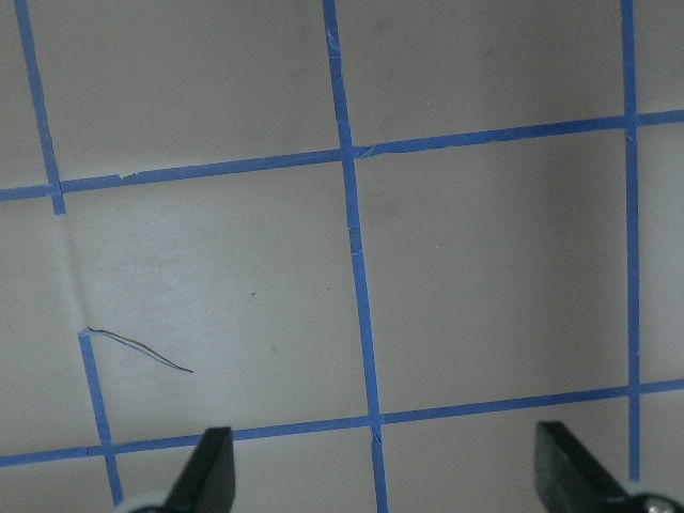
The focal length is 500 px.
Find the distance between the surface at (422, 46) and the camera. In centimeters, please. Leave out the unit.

40.3

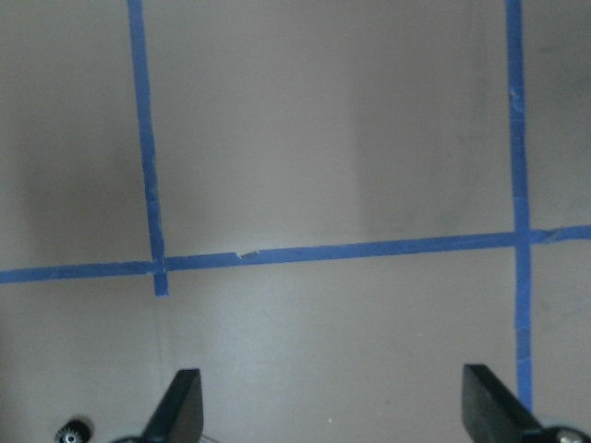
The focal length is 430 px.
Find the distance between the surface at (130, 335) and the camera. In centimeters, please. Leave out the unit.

30.7

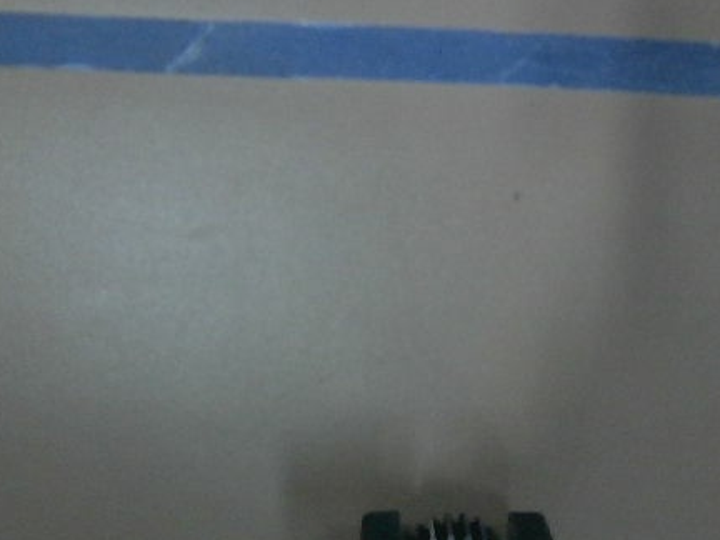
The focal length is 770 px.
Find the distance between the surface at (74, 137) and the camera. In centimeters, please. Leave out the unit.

15.1

